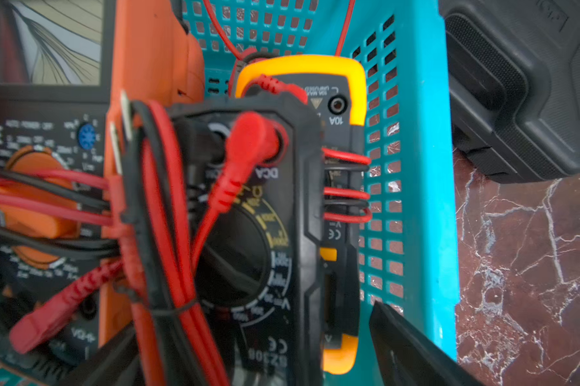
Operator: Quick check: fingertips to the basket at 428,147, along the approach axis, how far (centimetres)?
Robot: 4 cm
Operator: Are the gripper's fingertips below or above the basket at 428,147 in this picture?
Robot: Below
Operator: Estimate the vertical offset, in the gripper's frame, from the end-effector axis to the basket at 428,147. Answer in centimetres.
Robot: 6 cm up
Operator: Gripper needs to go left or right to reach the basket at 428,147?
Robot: Right
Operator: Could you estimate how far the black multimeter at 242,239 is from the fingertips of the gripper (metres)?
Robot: 0.05 m
